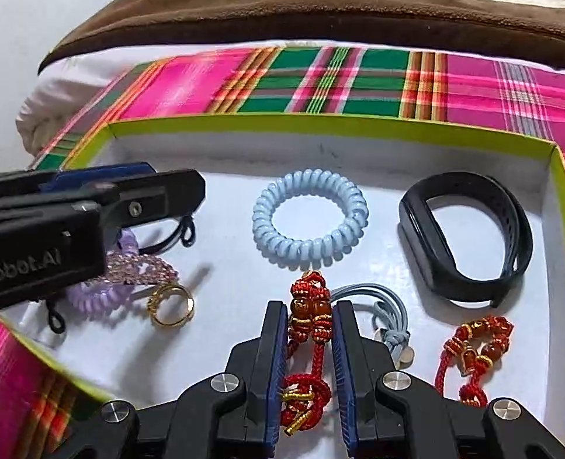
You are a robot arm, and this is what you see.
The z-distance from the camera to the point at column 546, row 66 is 11.0 in.
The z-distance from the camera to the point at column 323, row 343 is 4.7 in.
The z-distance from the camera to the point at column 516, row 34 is 11.2 in.
